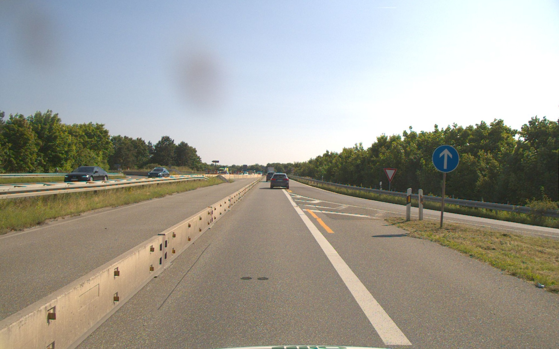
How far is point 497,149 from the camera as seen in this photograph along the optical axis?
34260 mm

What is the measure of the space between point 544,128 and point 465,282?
27.0 meters

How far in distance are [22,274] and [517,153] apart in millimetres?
29636

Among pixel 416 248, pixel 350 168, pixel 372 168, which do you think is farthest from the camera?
pixel 350 168

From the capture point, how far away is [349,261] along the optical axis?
8.14 m

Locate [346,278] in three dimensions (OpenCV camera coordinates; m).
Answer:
(0.91, 1.49, 6.87)

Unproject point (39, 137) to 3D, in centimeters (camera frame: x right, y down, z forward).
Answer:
(-3036, -406, 5837)

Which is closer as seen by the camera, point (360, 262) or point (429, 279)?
point (429, 279)

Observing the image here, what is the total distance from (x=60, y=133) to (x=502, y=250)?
2350 inches

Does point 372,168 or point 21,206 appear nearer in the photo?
point 21,206

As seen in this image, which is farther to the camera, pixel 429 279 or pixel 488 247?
pixel 488 247

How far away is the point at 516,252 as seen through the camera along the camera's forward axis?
356 inches

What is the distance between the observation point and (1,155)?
46.8 metres

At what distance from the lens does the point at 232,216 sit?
16106 mm

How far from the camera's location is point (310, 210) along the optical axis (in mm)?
19031

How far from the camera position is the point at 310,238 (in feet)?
35.8

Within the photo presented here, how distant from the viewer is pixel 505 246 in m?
10.1

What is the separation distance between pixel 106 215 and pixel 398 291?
12.2m

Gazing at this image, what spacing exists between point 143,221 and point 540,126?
26.6 metres

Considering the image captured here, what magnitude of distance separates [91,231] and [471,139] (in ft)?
105

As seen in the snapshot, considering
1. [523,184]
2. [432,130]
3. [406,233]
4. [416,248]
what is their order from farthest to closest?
1. [432,130]
2. [523,184]
3. [406,233]
4. [416,248]

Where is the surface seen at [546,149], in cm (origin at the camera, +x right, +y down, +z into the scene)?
(1512, -124, 2710)

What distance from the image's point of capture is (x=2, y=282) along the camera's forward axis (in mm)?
6324
